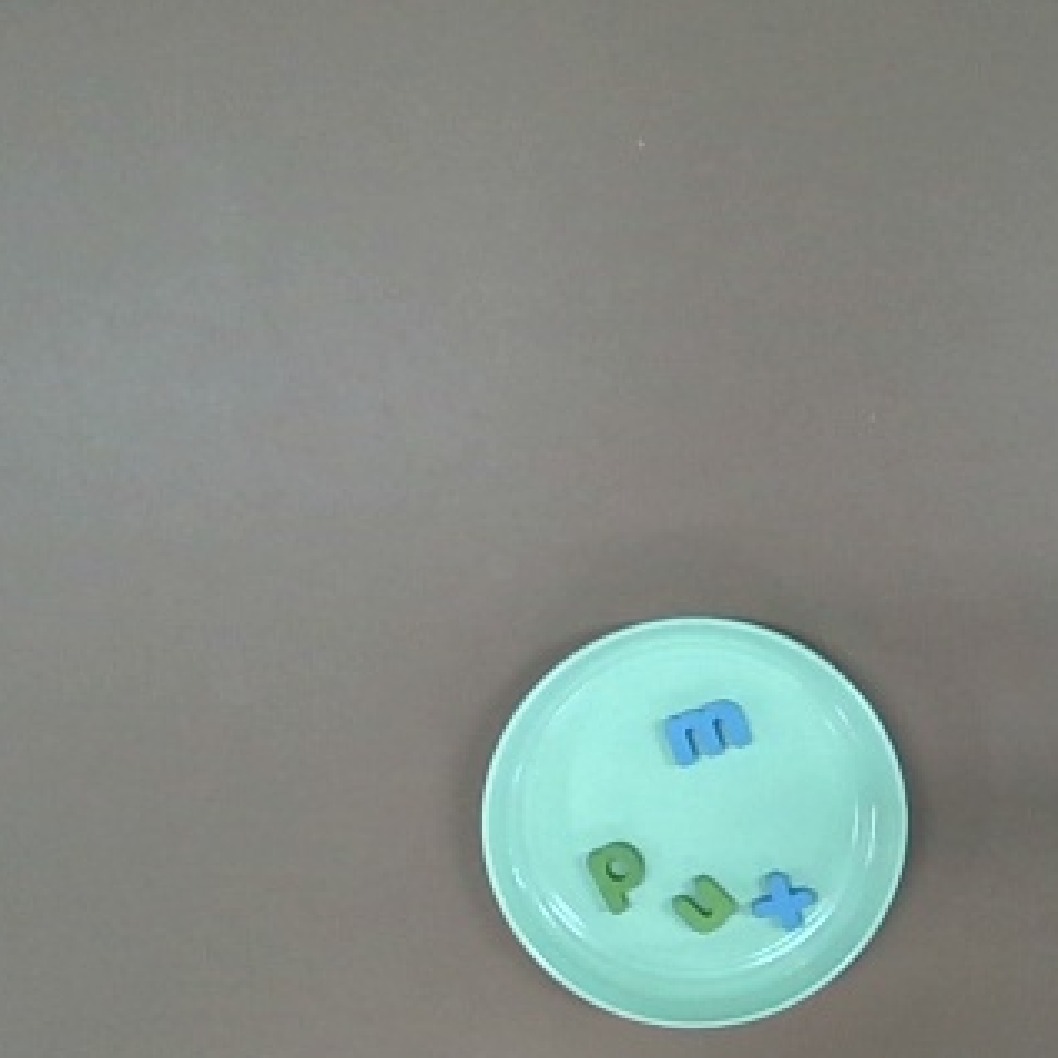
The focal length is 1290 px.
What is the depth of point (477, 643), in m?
0.616
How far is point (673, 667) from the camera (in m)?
0.614
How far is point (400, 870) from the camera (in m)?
0.635
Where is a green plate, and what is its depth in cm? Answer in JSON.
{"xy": [573, 773], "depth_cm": 62.4}
